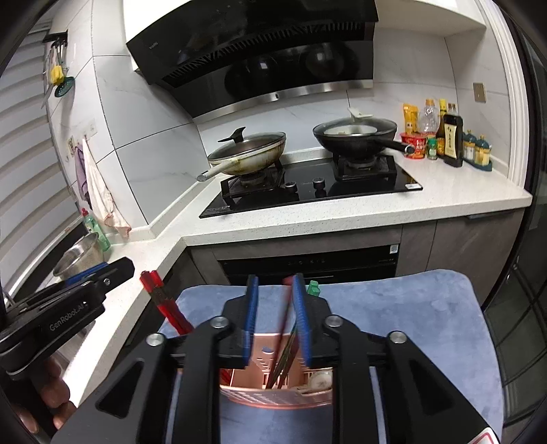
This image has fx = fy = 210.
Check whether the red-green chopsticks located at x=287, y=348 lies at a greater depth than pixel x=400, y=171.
no
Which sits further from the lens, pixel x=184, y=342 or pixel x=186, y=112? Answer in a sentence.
Looking at pixel x=186, y=112 and pixel x=184, y=342, the one further back is pixel x=186, y=112.
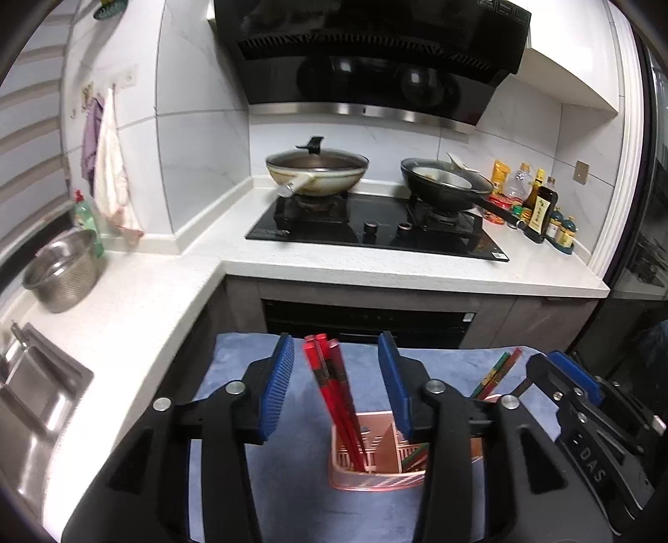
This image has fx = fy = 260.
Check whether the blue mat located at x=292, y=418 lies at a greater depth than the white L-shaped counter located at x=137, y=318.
no
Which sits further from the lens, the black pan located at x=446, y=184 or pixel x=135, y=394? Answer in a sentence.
Looking at pixel x=135, y=394 and the black pan located at x=446, y=184, the one further back is the black pan located at x=446, y=184.
